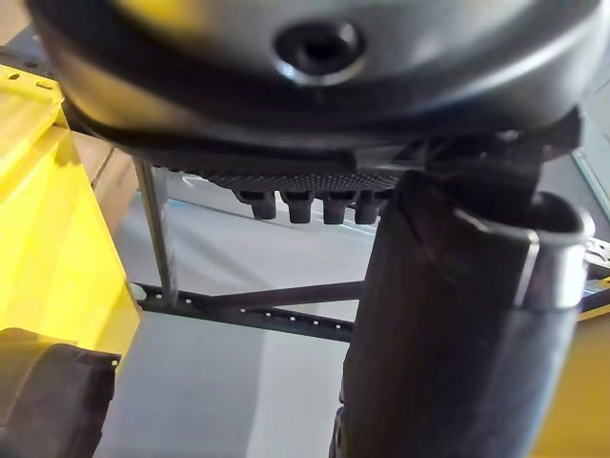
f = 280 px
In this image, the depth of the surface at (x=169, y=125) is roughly 5.1 cm.
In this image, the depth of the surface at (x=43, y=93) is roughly 20.7 cm.
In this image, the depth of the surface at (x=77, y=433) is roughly 10.2 cm.
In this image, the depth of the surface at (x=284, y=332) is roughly 67.4 cm.
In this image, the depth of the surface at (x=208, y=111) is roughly 4.8 cm.
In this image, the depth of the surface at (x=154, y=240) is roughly 38.6 cm.
